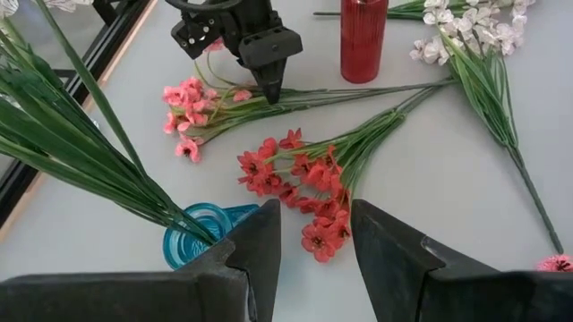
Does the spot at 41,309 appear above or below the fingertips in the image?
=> below
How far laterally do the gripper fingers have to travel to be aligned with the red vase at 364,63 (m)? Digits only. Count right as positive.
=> 0.082
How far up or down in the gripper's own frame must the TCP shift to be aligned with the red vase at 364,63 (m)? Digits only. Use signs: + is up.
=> 0.051
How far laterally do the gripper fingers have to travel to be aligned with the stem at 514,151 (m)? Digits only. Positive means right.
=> 0.230
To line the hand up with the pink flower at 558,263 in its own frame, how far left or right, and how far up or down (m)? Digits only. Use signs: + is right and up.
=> [0.223, -0.111]
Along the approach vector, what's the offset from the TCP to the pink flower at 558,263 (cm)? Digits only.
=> 11.0
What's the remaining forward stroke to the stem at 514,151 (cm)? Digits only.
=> 19.8
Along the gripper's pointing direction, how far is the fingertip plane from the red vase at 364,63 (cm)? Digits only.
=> 28.4
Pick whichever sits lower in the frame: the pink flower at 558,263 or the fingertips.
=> the pink flower at 558,263
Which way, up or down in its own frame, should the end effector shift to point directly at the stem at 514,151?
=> down
